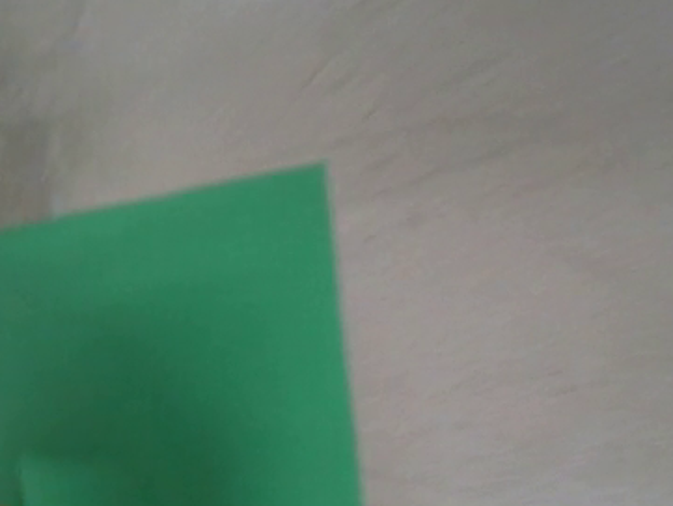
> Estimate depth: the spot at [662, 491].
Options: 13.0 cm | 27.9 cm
13.0 cm
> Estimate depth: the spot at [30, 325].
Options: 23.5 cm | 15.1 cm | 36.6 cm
23.5 cm
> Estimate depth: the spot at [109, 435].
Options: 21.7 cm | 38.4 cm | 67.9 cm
21.7 cm
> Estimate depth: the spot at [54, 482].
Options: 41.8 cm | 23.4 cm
23.4 cm
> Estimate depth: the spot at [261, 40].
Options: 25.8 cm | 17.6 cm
17.6 cm
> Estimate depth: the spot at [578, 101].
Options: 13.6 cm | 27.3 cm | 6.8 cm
13.6 cm
